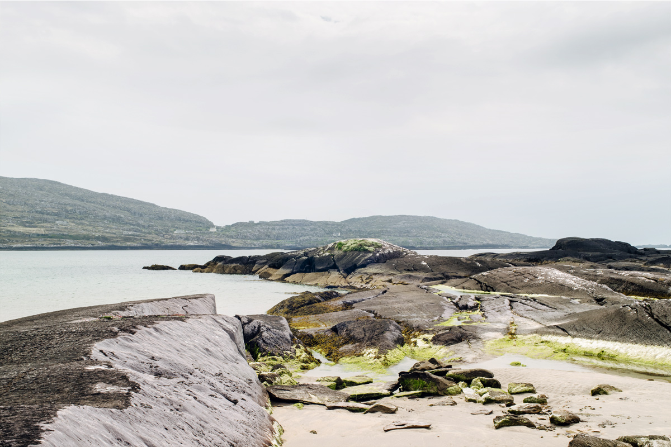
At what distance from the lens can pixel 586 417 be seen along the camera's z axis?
7.61 meters

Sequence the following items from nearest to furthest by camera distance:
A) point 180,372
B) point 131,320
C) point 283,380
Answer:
point 180,372 → point 131,320 → point 283,380

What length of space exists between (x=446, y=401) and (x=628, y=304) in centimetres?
1188

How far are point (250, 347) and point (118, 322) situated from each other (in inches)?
253

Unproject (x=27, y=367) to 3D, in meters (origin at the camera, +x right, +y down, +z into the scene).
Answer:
(-4.96, 2.32, 5.67)

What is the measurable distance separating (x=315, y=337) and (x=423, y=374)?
770cm

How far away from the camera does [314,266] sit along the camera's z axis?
171 ft

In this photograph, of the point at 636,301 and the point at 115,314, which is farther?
the point at 636,301

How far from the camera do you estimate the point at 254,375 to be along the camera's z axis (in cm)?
921

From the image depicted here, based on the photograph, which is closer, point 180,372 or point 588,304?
point 180,372

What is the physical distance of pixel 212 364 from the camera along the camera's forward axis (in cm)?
802

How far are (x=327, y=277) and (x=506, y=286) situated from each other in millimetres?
25819

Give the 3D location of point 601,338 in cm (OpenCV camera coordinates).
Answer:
(1092, 472, 1449)

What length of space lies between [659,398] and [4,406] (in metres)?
13.2

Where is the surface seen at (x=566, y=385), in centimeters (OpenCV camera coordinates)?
(665, 465, 1014)

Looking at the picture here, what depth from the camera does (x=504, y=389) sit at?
10133 millimetres

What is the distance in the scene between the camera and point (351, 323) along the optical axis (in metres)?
17.2

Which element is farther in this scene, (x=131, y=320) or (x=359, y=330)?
(x=359, y=330)

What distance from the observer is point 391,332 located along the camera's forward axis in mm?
16188

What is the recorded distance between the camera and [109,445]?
4188 mm

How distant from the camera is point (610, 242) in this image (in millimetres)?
56281

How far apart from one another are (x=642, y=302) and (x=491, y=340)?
6.76 m

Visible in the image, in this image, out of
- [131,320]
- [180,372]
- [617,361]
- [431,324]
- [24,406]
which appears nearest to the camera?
[24,406]
